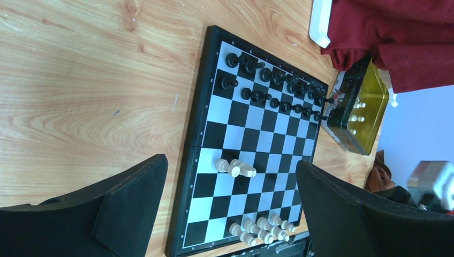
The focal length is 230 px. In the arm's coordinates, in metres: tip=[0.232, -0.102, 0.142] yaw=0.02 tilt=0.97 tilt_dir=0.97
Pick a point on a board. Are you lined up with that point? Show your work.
Board: at (248, 131)
Going straight down, the gripper lands at: (151, 133)
Error right in the picture ≈ 0.130 m
Error up in the picture ≈ -0.007 m
Picture right, in the arm's axes = (cos(yaw), sin(yaw)) = (cos(0.02), sin(0.02)) = (1.000, 0.020)
Picture up, in the arm's axes = (-sin(yaw), cos(yaw)) = (-0.020, 1.000)
Move = error right · picture right + error up · picture up = 0.130 · (1.000, 0.020) + (-0.007) · (-0.020, 1.000) = (0.130, -0.004) m
New position = tip + move = (0.232, -0.102) + (0.130, -0.004) = (0.362, -0.106) m
Length of the move = √(0.130² + (-0.004)²) = 0.130 m
Lined up (within 0.02 m)? 0.130 ≥ 0.02, so no
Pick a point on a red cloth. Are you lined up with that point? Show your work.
Red cloth: at (399, 30)
Going straight down, the gripper lands at: (151, 133)
Error right in the picture ≈ 0.374 m
Error up in the picture ≈ 0.156 m
Picture right, in the arm's axes = (cos(yaw), sin(yaw)) = (cos(0.02), sin(0.02)) = (1.000, 0.020)
Picture up, in the arm's axes = (-sin(yaw), cos(yaw)) = (-0.020, 1.000)
Move = error right · picture right + error up · picture up = 0.374 · (1.000, 0.020) + 0.156 · (-0.020, 1.000) = (0.371, 0.163) m
New position = tip + move = (0.232, -0.102) + (0.371, 0.163) = (0.603, 0.061) m
Length of the move = √(0.371² + 0.163²) = 0.405 m
Lined up (within 0.02 m)? 0.405 ≥ 0.02, so no
